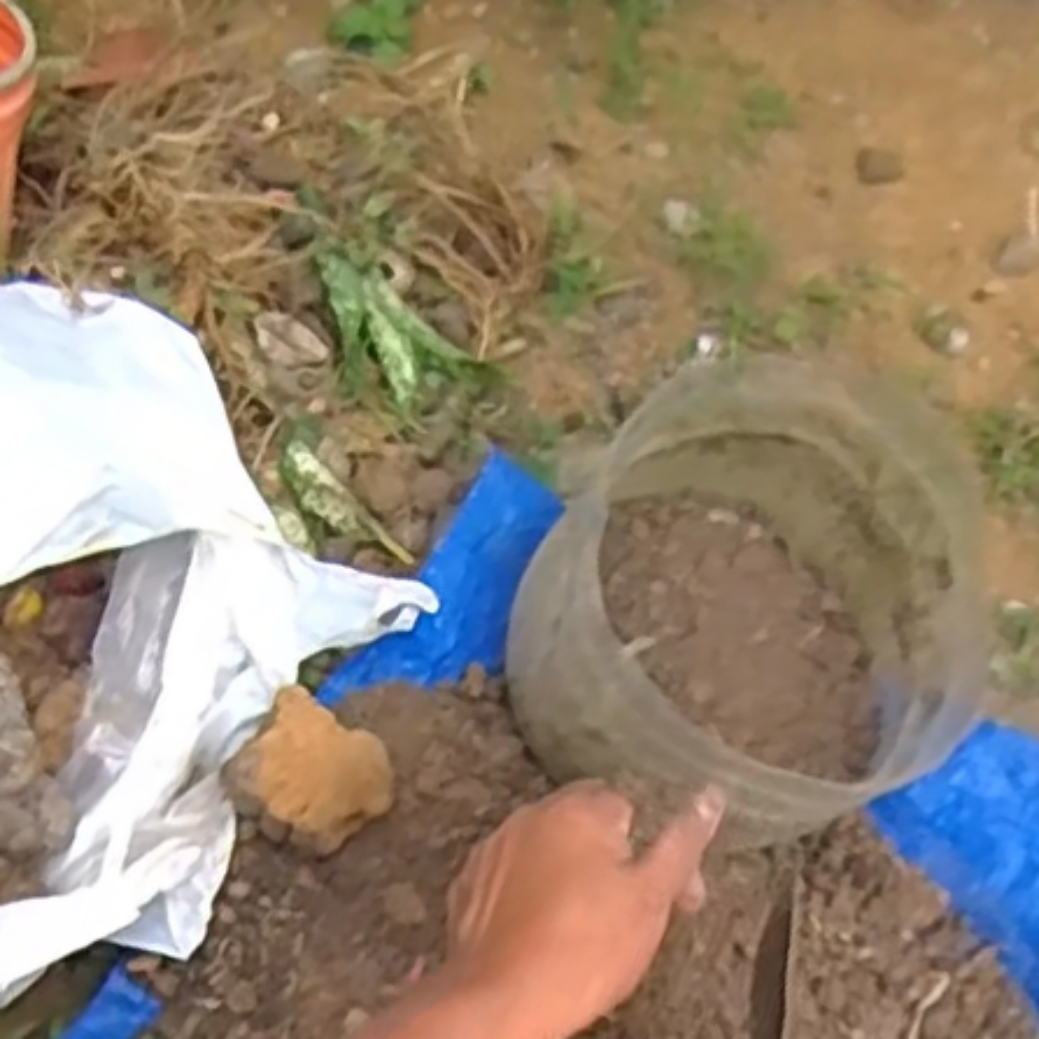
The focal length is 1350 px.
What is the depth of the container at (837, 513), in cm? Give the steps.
Edge pixels: (746, 355), (746, 848)
Actual span ≈ 22.6 cm
Span in pixels = 848 − 355 = 493 px
Depth = focal length × actual span ÷ span in pixels = 1350 × 22.6 ÷ 493 = 61.9 cm
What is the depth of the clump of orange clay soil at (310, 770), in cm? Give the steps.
Edge pixels: (261, 724), (386, 813)
Actual span ≈ 7.3 cm
Span in pixels = √((386 − 261)² + (813 − 724)²) = 153 px
Depth = focal length × actual span ÷ span in pixels = 1350 × 7.3 ÷ 153 = 64.4 cm
